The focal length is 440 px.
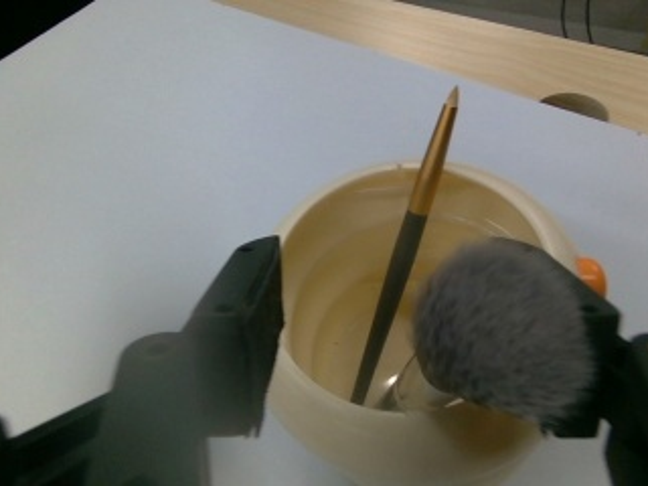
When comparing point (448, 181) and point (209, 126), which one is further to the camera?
point (209, 126)

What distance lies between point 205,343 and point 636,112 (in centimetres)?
33.2

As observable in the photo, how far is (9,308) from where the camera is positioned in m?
0.284

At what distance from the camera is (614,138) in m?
0.255

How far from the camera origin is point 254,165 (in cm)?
31.0

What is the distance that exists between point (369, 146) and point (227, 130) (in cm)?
11.4

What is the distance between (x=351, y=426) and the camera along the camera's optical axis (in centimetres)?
10.8

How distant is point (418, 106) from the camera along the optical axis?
1.008 ft

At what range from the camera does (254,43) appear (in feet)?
1.320

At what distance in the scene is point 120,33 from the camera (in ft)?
1.546

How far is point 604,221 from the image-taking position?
0.225m

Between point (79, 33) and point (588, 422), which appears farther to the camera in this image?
point (79, 33)

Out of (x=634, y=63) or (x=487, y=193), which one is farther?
(x=634, y=63)

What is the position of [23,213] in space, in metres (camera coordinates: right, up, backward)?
(-0.222, 0.022, -0.335)

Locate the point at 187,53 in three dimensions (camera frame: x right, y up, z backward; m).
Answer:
(-0.128, 0.178, -0.416)

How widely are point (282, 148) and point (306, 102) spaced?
5.0cm

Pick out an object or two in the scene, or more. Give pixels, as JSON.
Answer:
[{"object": "cream ringed holder", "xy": [393, 406]}]

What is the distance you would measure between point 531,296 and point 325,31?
0.409 metres
